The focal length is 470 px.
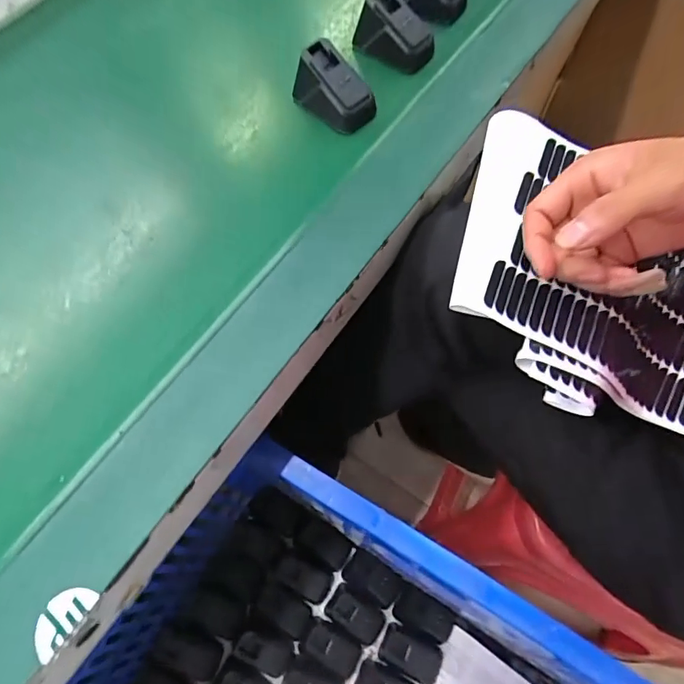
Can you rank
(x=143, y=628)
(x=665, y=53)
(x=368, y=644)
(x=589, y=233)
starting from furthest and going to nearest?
(x=665, y=53), (x=368, y=644), (x=143, y=628), (x=589, y=233)

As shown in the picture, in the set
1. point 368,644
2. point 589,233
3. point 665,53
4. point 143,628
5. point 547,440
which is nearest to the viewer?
point 589,233

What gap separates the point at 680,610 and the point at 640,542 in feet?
0.177

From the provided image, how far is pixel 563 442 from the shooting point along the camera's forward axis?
0.400 m

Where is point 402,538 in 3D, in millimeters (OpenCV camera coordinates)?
(45, 145, 343)

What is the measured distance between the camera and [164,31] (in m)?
0.791

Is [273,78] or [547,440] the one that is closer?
[547,440]

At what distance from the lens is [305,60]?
0.383 meters

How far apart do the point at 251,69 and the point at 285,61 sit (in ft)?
0.254

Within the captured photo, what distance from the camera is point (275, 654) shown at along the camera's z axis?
1.713ft

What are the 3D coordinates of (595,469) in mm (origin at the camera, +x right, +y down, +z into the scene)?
(213, 108, 394)

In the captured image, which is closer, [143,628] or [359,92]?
[359,92]

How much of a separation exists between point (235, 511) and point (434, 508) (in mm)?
446

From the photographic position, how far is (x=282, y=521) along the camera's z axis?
1.944 feet

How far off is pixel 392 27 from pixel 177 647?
26.43 inches

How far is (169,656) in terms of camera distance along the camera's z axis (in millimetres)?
518

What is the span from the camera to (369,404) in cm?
47.1

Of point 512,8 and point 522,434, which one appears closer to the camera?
point 522,434

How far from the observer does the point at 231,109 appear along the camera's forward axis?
1026mm

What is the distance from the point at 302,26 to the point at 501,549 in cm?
79.7

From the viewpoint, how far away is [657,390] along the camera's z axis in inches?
14.35

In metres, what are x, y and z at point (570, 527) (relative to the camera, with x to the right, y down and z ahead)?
(0.201, 0.163, 0.409)

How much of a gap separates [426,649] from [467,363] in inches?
13.68
